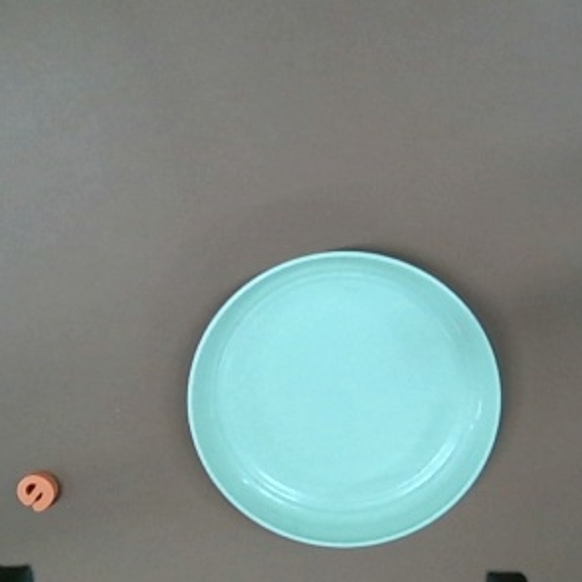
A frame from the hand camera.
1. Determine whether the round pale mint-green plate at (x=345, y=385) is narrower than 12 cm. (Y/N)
N
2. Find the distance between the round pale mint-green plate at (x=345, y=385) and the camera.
50.5 cm
